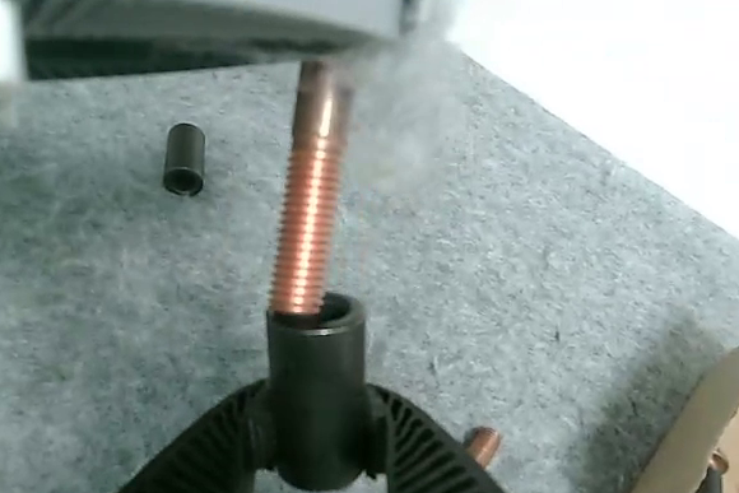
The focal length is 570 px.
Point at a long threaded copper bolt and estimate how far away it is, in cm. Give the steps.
Pixel: (325, 94)
Endpoints: (296, 314), (328, 64)
Size in the image = sqrt((328 - 296)^2 + (314 - 64)^2) = 252 px
Real size: about 4.7 cm
Depth = focal length * real size / size in the image = 570 * 4.7 / 252 = 10.6 cm
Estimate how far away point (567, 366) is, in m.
0.265
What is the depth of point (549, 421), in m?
0.240
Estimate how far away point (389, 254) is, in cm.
28.1
